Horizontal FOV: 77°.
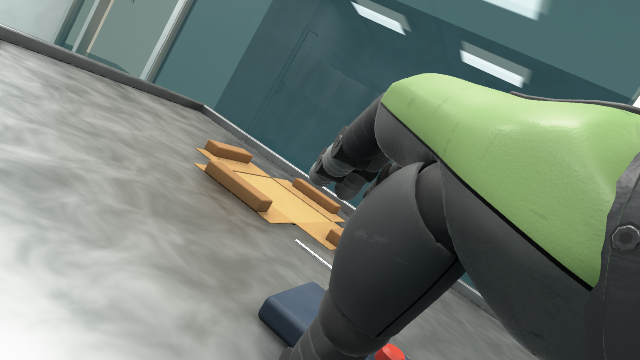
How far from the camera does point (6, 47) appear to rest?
2.068 ft

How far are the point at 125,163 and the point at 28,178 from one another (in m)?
0.143

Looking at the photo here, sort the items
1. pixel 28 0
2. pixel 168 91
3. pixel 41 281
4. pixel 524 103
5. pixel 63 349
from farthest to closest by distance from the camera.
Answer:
pixel 28 0, pixel 168 91, pixel 41 281, pixel 63 349, pixel 524 103

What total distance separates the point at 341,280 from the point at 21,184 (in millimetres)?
309

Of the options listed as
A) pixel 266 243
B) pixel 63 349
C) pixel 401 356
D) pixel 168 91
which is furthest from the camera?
pixel 168 91

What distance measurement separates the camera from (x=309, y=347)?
12.0 centimetres

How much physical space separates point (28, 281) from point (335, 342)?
200mm

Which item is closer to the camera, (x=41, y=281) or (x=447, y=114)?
(x=447, y=114)

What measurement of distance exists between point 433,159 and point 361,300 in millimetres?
39

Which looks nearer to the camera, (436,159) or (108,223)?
(436,159)

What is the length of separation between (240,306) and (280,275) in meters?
0.098

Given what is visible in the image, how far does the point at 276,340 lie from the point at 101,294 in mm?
127

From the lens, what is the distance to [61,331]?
20.4cm

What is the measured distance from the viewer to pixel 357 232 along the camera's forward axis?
0.321 ft

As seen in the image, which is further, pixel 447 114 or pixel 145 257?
pixel 145 257

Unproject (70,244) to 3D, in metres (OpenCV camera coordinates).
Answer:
(-0.170, 0.044, 0.272)

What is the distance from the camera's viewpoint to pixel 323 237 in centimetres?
61.2

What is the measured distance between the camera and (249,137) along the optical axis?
3.363ft

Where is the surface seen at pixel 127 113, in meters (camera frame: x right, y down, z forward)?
(-0.321, -0.111, 0.667)

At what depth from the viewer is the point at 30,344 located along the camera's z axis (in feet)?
0.617

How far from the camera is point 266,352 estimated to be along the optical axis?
281 mm

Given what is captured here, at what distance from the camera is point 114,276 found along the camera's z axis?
0.266 metres

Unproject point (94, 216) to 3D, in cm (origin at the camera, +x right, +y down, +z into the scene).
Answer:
(-18.1, 2.9, 32.0)
